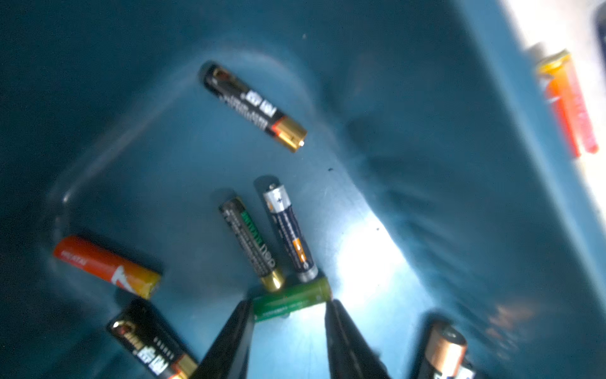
Counting only the direction the gripper points, the black copper-ended battery near [253, 107] is ahead of the jaw tips by 26 mm.
The alignment correction needed for the black copper-ended battery near [253, 107] in the gripper's frame is 17 mm to the left and 78 mm up.
Aligning the fingers with the green battery near [310, 294], as seen in the wrist camera, takes a vertical move of 6 mm up.
For the fingers to line up with the green battery near [310, 294], the hand should shift 7 mm to the right.
